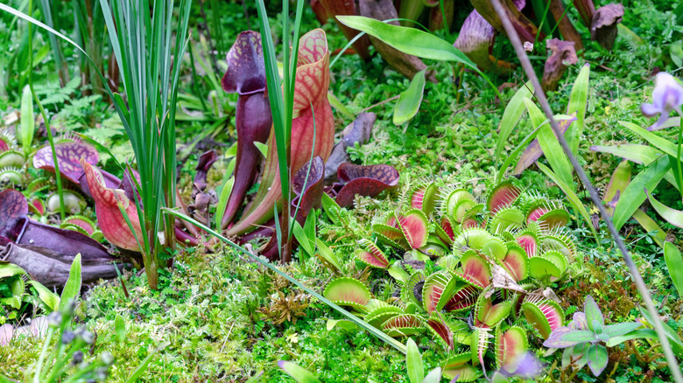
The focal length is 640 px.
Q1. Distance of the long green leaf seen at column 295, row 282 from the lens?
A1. 0.318m

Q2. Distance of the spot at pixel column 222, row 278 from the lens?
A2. 0.395m

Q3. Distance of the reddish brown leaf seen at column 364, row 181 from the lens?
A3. 0.422m

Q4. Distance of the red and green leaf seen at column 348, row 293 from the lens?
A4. 0.359m

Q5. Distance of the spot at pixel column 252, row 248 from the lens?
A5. 0.411m

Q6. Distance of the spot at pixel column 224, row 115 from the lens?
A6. 0.561m

